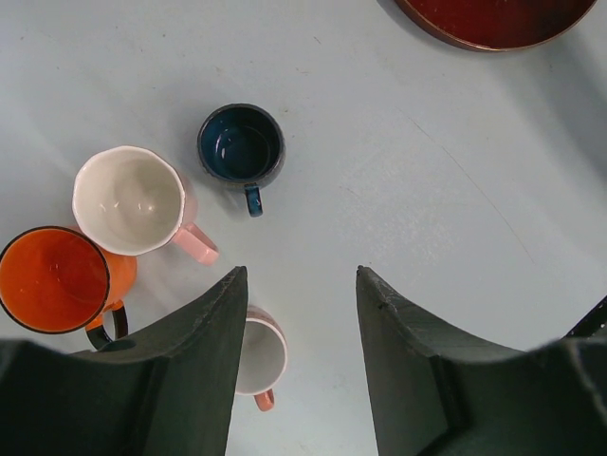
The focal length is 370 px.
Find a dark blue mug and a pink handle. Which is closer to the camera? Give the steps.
Dark blue mug: pixel (241, 142), depth: about 39.4 cm
Pink handle: pixel (188, 237), depth: about 29.9 cm
Compare the depths: 29.9 < 39.4
Closer: pink handle
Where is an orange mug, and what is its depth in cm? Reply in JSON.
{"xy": [60, 280], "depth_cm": 36.9}
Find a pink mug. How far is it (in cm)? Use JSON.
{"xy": [134, 204], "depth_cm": 38.4}
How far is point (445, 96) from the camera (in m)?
0.43
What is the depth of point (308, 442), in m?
0.42
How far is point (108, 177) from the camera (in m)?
0.31
